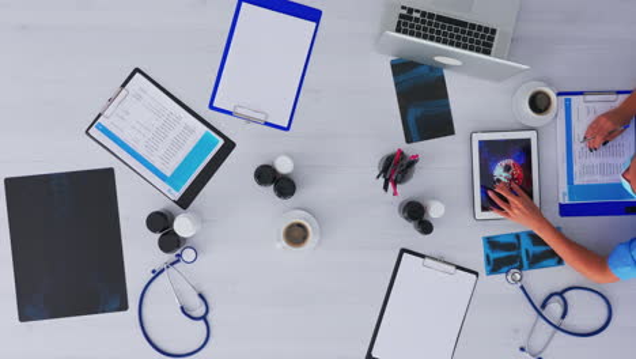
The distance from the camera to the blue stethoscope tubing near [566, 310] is 5.3 ft.
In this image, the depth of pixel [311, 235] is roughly 5.1 ft.
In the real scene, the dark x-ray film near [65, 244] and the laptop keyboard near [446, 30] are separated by 3.8 ft, point to point.
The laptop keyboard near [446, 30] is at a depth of 5.2 ft.
